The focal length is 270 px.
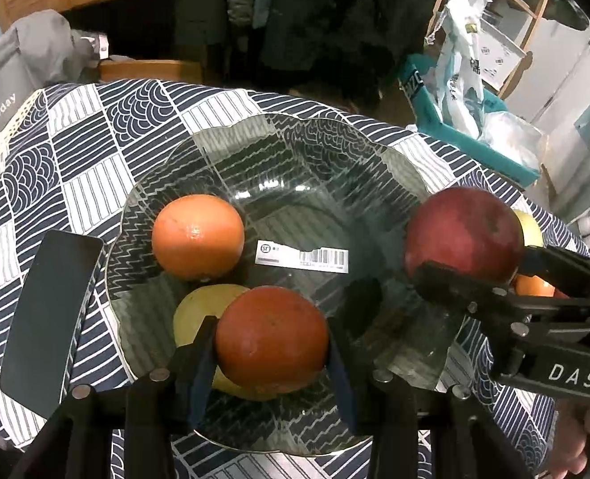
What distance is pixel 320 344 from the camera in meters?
0.097

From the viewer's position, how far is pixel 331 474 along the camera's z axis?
0.139 m

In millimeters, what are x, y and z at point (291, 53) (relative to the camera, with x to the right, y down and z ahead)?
(2, -317, 386)

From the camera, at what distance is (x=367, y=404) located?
68mm

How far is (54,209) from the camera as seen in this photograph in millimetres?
190

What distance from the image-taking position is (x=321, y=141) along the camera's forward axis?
0.781ft

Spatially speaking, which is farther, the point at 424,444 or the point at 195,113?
the point at 195,113

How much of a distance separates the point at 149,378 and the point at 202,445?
118 millimetres

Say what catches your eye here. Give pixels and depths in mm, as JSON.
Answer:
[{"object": "black phone", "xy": [49, 317], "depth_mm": 143}, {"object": "deep orange fruit", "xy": [272, 339], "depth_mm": 90}]

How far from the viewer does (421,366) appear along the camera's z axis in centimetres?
14.5

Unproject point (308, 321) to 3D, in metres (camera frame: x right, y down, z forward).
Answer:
(0.005, 0.030, 0.099)

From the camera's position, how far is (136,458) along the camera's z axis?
3.8 centimetres

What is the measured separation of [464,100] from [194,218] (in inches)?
21.83

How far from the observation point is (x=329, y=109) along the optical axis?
0.915 feet

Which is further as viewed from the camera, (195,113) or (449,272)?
(195,113)

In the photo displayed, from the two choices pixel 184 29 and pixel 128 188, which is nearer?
pixel 128 188

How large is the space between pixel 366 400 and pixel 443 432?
1.08 inches

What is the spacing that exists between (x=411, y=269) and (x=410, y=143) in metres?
0.203
